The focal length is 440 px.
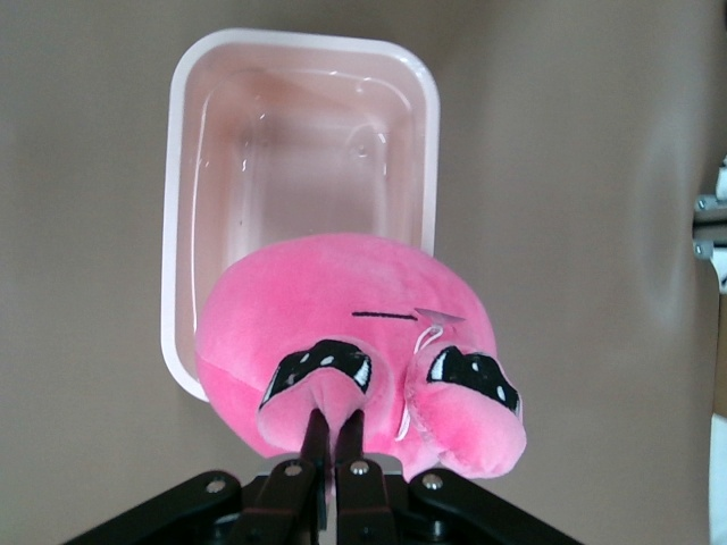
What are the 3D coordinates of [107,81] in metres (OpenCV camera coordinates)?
(-0.295, -0.220, 0.496)

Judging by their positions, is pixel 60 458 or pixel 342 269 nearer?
pixel 342 269

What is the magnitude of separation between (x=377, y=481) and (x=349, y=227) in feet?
1.402

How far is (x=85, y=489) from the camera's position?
0.512m

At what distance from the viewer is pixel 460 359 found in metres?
0.184

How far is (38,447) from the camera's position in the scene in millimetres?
505

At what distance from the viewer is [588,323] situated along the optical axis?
1.803ft

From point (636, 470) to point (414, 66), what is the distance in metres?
0.563

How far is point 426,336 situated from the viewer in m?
0.214

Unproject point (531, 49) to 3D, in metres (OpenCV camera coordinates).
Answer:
(0.201, -0.275, 0.533)

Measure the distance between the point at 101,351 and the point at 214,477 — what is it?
1.572 feet

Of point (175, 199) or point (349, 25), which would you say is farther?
point (349, 25)

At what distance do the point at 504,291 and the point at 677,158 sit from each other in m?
0.280

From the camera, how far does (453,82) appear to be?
0.527 m

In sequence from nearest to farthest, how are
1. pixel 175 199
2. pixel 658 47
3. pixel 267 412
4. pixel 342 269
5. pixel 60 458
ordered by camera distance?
pixel 267 412, pixel 342 269, pixel 175 199, pixel 60 458, pixel 658 47

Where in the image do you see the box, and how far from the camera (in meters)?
(182, 226), 0.382 meters

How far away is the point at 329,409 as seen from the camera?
0.152 metres

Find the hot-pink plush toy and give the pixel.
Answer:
(342, 329)

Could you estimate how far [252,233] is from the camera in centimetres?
51.4
